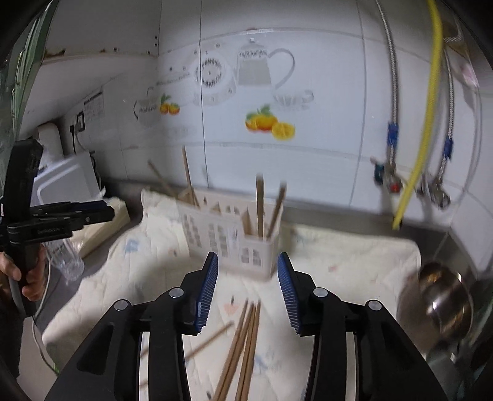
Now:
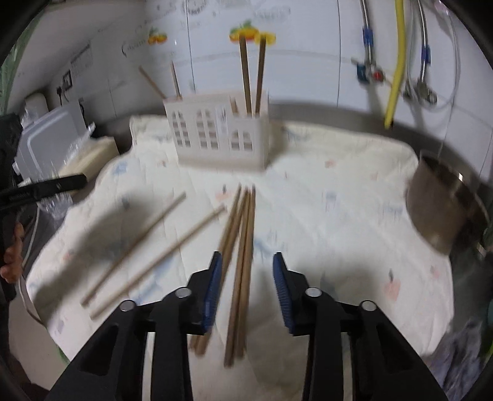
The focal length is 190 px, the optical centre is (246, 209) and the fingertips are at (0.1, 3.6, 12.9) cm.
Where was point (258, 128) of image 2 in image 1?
[267, 250]
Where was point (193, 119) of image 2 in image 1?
[205, 229]
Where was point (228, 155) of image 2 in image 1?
[238, 264]
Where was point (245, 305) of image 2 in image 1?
out of view
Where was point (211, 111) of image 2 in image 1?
[223, 228]
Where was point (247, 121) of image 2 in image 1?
[258, 243]
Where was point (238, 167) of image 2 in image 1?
[247, 275]
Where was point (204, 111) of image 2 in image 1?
[216, 225]
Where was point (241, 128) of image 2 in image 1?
[252, 247]
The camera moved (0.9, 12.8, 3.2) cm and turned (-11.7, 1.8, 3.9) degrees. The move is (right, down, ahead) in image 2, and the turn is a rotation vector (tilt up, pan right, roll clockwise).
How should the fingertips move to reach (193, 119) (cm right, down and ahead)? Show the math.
Match in image 1: (205, 229)
Lens distortion: too large to triangulate
Estimated depth ≈ 29.5 cm
Right of the camera ≈ -9.1 cm
Down from the camera ≈ -15.6 cm
From the fingertips = (right, down, depth) − fingertips = (-9.1, -15.6, 29.5) − (0.1, 3.6, 12.9) = (-9.2, -19.2, 16.6) cm
Between the fingers? no
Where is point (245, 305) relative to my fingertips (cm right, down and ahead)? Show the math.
Match in image 1: out of view, so can't triangulate
Estimated depth ≈ 16.5 cm
Right of the camera ≈ -0.1 cm
Down from the camera ≈ 9.1 cm
From the fingertips = (right, down, depth) − fingertips = (-0.1, 9.1, 16.5) − (0.1, 3.6, 12.9) = (-0.2, 5.5, 3.6) cm
Between the fingers? no
